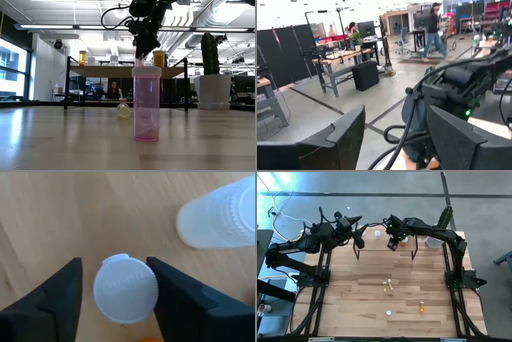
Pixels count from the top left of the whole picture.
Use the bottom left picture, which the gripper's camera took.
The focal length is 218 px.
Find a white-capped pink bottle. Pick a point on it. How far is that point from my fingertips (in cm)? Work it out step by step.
Where the fingertips would meet: pixel (117, 265), depth ≈ 10.9 cm
White-capped pink bottle: pixel (125, 289), depth ≈ 8.7 cm
Ahead = object depth - fingertip depth = 8.7 - 10.9 = -2.2 cm
Right of the fingertips ≈ 0.1 cm
Down from the fingertips ≈ 0.6 cm
Total distance = √(ahead² + right² + down²) = √((-2.2)² + 0.1² + 0.6²) = 2.3 cm
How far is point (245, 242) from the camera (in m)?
0.099
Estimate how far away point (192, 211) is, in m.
0.133
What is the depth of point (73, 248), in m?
0.148
